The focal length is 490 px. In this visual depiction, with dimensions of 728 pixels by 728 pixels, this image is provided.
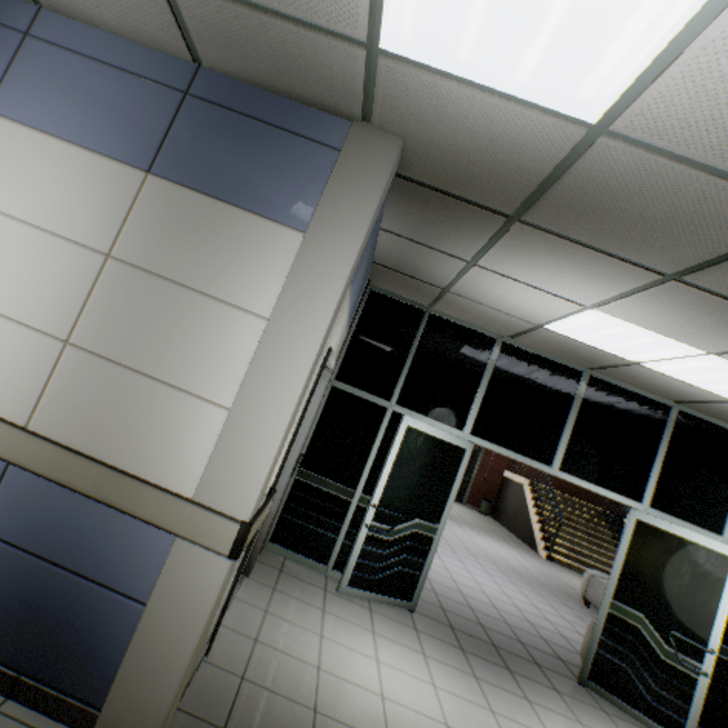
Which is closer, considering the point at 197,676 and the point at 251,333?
the point at 251,333

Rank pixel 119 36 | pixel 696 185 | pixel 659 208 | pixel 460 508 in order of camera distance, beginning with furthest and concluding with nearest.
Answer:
1. pixel 460 508
2. pixel 119 36
3. pixel 659 208
4. pixel 696 185

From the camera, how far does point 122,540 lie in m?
2.41

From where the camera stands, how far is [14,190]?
250cm

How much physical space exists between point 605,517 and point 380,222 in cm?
1562

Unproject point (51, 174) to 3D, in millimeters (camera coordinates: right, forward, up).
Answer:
(-1705, 2518, 1036)

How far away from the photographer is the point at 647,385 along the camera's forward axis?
572 centimetres

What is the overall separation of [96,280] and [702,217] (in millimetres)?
3014

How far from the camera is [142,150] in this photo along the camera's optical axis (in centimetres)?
255

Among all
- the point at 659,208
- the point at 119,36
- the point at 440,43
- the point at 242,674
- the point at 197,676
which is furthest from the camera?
the point at 242,674

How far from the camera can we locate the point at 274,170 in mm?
2577

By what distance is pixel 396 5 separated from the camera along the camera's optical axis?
175cm

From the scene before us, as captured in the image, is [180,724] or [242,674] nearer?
[180,724]

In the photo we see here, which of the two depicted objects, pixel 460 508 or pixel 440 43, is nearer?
pixel 440 43

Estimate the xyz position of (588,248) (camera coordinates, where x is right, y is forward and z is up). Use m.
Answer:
(1.37, 3.07, 0.72)

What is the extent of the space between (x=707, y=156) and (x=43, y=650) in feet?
11.9

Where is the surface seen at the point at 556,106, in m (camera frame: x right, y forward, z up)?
(0.78, 1.98, 1.05)

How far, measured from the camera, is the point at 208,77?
2.60 meters

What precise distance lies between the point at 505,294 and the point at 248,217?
2702 millimetres

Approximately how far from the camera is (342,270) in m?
2.53

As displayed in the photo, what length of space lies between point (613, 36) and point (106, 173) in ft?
7.89

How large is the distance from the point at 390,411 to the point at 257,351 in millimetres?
3518

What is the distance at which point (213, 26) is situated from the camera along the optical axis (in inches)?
87.7
